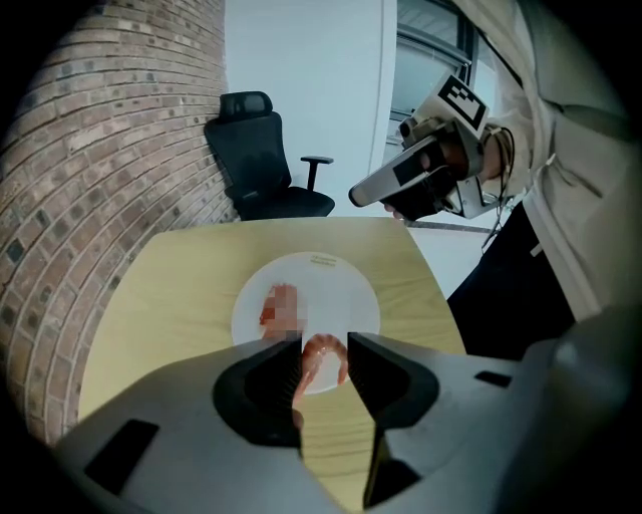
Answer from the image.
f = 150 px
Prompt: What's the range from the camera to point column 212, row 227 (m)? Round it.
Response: It's roughly 0.28 m from the lens.

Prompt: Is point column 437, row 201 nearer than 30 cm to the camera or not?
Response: yep

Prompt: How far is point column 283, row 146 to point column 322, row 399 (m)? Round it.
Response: Somewhere around 1.41 m.

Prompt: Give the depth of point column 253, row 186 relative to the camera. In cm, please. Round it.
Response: Approximately 87 cm.

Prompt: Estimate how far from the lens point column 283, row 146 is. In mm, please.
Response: It's 1017 mm away.

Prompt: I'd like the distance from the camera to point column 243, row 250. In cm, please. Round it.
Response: 23 cm.

